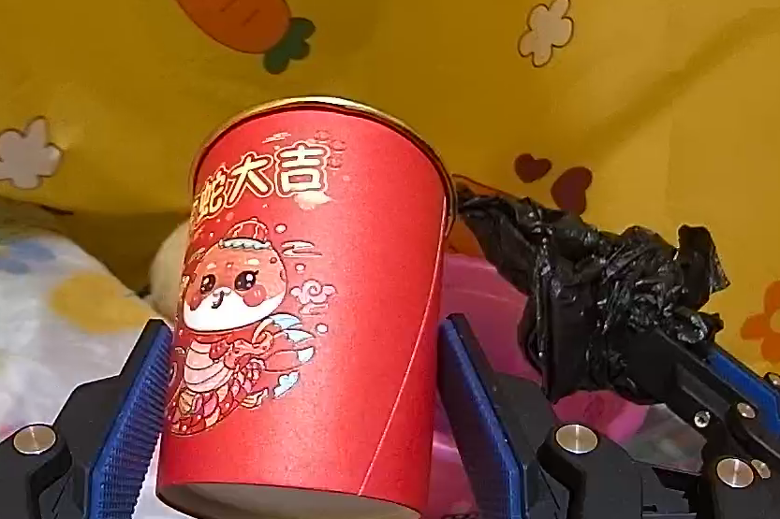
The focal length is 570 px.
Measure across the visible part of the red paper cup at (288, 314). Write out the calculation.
Physical size ≈ 5.1 cm
Edges: (177, 305), (435, 328)
Size in the image = √((435 − 177)² + (328 − 305)²) = 259 px
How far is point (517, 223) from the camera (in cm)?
18.8
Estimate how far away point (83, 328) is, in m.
0.38
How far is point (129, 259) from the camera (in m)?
0.56
